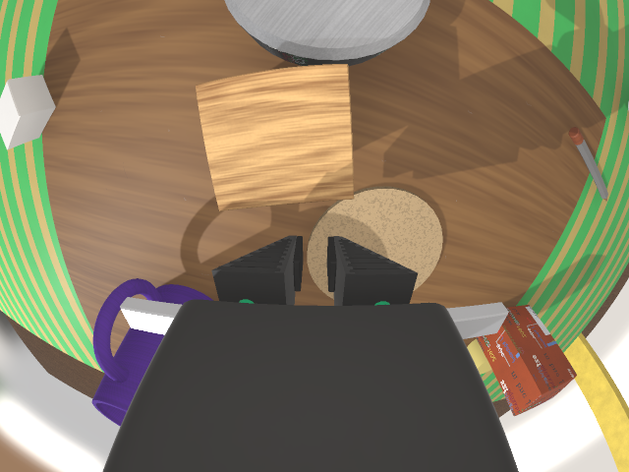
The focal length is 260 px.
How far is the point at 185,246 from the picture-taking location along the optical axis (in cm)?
15.7

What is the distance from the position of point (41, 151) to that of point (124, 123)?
0.103 metres

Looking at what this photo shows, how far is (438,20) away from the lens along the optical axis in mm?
91

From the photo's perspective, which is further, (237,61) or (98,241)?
(98,241)

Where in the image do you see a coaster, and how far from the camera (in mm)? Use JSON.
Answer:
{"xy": [379, 230], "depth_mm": 149}

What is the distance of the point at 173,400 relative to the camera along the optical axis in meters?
0.034

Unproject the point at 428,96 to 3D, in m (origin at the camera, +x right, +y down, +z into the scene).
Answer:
(0.061, -0.074, 0.114)

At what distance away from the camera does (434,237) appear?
0.152m

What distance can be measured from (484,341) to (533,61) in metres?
0.238

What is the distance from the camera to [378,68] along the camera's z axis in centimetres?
10.8

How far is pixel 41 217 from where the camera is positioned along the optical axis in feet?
0.463

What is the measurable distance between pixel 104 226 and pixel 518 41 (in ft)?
1.008

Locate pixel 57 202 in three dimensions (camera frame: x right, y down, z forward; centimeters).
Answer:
(-20.9, -2.8, 13.4)

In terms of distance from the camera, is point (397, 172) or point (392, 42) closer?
point (392, 42)

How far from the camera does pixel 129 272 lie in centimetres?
16.8

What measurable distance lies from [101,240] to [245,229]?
12.4 centimetres

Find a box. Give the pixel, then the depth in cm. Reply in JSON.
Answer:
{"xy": [526, 360], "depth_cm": 14.1}

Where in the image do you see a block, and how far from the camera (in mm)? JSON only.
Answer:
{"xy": [279, 136], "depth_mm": 72}

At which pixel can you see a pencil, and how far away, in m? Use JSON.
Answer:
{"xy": [589, 160], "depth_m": 0.115}

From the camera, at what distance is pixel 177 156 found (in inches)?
5.02

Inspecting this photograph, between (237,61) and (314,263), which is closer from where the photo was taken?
(237,61)
